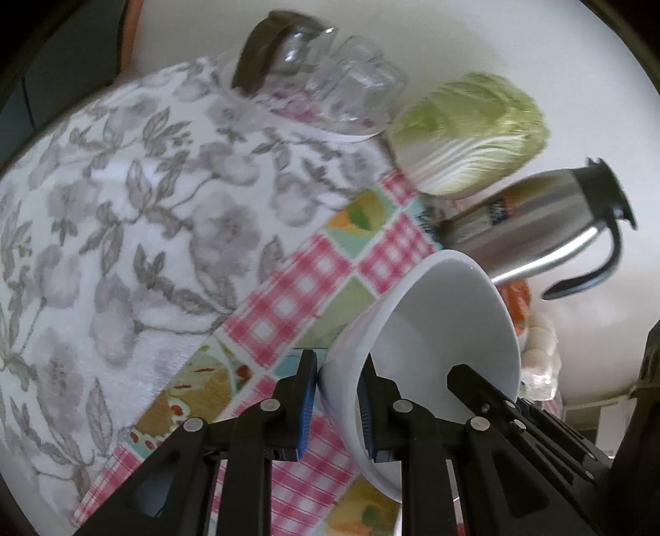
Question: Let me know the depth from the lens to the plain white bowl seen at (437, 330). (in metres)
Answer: 0.145

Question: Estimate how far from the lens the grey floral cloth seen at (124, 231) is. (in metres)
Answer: 0.145

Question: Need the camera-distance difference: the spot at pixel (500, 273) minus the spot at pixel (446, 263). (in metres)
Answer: 0.179

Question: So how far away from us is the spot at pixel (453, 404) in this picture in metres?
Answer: 0.140

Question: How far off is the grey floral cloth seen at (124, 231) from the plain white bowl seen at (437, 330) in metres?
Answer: 0.239

